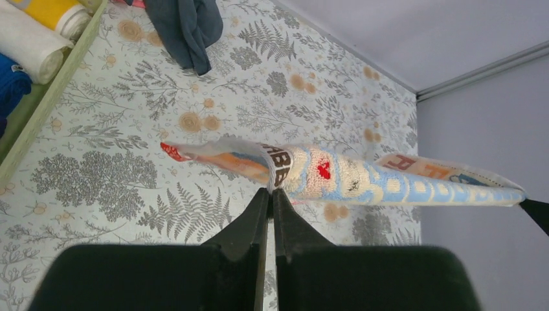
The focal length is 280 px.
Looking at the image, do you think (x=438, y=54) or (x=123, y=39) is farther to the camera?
(x=438, y=54)

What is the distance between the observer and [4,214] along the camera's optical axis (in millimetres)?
343

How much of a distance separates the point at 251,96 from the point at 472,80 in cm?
73.7

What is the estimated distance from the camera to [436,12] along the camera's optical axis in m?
0.668

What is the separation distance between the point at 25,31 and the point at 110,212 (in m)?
0.249

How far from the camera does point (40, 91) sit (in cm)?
37.9

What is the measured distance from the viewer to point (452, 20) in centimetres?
68.3

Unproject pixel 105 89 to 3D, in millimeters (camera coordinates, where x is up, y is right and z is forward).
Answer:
(108, -266, 432)

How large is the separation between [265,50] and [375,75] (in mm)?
398

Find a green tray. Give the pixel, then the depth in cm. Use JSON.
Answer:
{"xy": [45, 103], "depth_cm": 32.5}

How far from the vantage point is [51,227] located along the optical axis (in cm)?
36.5

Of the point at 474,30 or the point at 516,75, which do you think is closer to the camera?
the point at 474,30

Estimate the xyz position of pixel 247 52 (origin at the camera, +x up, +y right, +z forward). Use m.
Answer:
(0.228, -0.061, 0.599)

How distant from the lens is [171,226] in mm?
448

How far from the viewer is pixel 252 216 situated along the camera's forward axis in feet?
0.338

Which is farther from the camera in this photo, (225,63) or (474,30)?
(474,30)

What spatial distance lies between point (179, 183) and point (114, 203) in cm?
9.9

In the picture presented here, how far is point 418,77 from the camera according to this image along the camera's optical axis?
92.2cm

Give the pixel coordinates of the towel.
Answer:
(349, 178)
